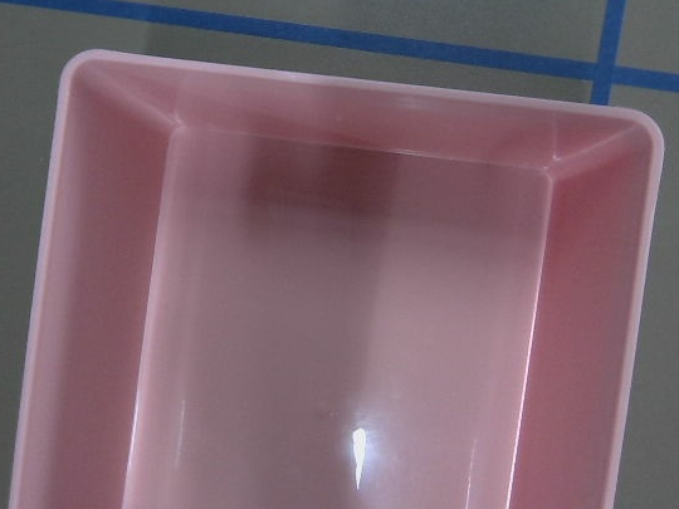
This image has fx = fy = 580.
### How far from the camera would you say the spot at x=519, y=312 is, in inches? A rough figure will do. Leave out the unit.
13

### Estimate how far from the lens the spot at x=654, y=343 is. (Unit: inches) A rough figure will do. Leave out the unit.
13

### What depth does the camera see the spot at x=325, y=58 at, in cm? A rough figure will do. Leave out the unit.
34

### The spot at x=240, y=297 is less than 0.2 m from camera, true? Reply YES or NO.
NO

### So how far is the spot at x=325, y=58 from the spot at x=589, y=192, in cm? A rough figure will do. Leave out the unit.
16

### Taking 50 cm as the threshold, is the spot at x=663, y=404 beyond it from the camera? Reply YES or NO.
NO

